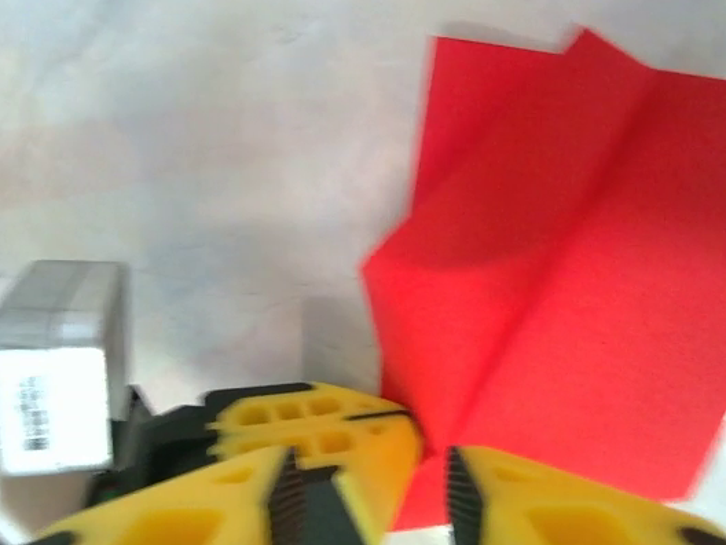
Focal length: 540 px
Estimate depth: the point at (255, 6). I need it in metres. Approximately 0.175 metres
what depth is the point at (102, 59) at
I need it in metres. Approximately 0.237 metres
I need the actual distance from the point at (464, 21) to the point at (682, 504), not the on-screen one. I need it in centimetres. Approximately 13.6 centimetres
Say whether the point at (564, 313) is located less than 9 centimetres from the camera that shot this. No
